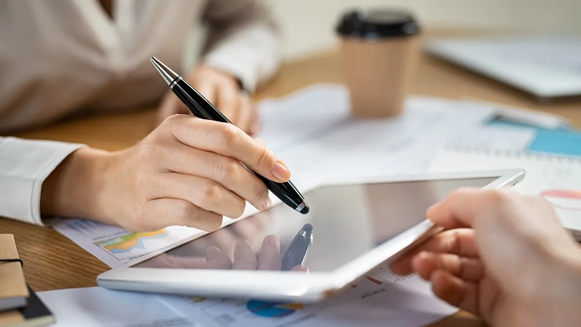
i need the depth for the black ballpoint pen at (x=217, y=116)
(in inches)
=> ~22.4 in
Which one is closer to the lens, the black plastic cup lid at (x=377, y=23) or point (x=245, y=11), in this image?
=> The black plastic cup lid at (x=377, y=23)
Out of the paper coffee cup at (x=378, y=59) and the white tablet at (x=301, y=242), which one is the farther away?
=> The paper coffee cup
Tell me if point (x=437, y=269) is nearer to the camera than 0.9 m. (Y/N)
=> Y
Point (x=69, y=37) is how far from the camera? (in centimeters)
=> ~82.6 cm
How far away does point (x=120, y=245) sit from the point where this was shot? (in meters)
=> ~0.589 m
